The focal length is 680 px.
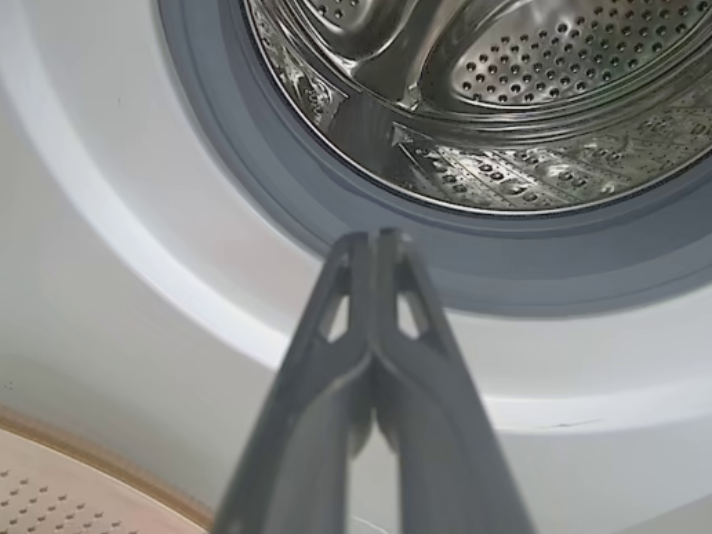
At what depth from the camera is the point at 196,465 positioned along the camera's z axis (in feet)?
1.739

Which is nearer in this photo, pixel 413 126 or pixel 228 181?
pixel 228 181

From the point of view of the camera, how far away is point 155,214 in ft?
1.302

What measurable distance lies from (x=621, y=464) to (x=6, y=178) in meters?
0.404

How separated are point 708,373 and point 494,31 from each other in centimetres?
41.9

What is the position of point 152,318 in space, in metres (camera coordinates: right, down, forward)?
(-0.125, 0.031, 0.426)

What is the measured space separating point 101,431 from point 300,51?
0.411 meters

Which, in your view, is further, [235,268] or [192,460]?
[192,460]

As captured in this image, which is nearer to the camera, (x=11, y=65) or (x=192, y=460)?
(x=11, y=65)

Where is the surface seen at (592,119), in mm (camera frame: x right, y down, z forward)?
(252, -157, 705)

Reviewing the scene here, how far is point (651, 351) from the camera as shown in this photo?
1.302ft

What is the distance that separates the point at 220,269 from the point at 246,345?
5.1 cm

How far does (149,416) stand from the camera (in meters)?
0.498

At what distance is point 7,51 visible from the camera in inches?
12.99

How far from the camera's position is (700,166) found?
1.256ft

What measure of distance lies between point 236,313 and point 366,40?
1.281ft

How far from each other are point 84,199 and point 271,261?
10.8 cm

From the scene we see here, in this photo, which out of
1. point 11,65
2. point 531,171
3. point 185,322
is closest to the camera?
point 11,65

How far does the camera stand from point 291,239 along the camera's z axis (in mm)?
393

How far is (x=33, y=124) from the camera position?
351 millimetres

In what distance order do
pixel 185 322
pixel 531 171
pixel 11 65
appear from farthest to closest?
pixel 531 171 → pixel 185 322 → pixel 11 65

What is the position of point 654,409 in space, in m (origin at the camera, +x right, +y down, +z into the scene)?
(0.179, 0.085, 0.406)

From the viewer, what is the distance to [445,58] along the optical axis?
704mm
